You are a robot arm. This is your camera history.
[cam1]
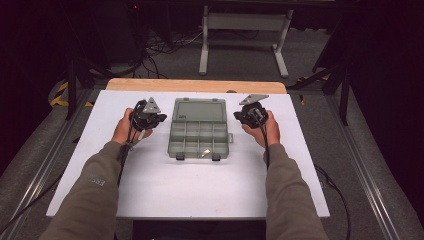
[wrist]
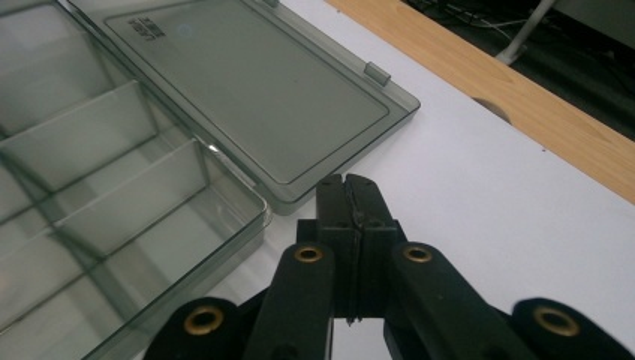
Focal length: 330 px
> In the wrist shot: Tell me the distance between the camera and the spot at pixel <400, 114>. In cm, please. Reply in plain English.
It's roughly 23.2 cm from the lens.
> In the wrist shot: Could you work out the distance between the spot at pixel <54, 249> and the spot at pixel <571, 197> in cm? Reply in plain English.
Estimated: 28.8 cm.
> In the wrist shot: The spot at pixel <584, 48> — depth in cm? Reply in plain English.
About 155.3 cm.
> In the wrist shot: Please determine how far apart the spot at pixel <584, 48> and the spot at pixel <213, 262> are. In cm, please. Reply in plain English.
I'd say 205.8 cm.
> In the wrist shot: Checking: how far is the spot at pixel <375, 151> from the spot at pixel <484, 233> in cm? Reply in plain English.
They're about 8.3 cm apart.
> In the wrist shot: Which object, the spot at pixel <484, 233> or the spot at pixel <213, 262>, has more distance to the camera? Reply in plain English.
Looks like the spot at pixel <484, 233>.
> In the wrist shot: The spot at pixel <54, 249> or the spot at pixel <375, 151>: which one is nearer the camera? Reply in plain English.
The closer one is the spot at pixel <54, 249>.
